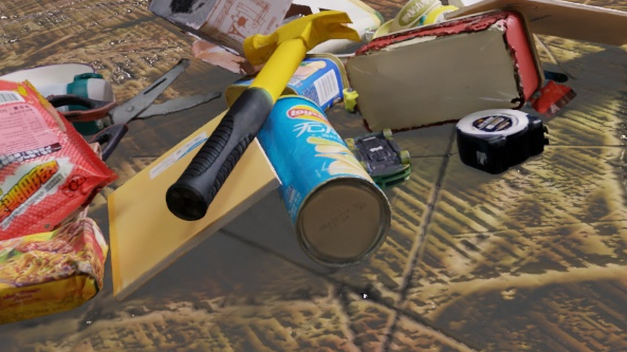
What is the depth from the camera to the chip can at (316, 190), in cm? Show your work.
Edges: (268, 115), (373, 251)
Real size parallel to the image plane ~ 13.6 cm
Apparent size = sqrt((373 - 268)**2 + (251 - 115)**2) = 172 px
Focal length ~ 970 px
Distance = focal length * real size / apparent size = 970 * 13.6 / 172 = 76.7 cm
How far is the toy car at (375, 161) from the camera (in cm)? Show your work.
Edges: (366, 134), (402, 181)
Real size parallel to the image plane ~ 4.9 cm
Apparent size = sqrt((402 - 366)**2 + (181 - 134)**2) = 59 px
Distance = focal length * real size / apparent size = 970 * 4.9 / 59 = 80.6 cm
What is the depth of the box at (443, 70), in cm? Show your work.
Edges: (349, 83), (530, 43)
Real size parallel to the image plane ~ 17.0 cm
Apparent size = sqrt((530 - 349)**2 + (83 - 43)**2) = 185 px
Distance = focal length * real size / apparent size = 970 * 17.0 / 185 = 89.1 cm
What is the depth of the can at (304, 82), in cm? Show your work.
Edges: (231, 84), (348, 89)
Real size parallel to the image plane ~ 12.2 cm
Apparent size = sqrt((348 - 231)**2 + (89 - 84)**2) = 117 px
Distance = focal length * real size / apparent size = 970 * 12.2 / 117 = 101.1 cm
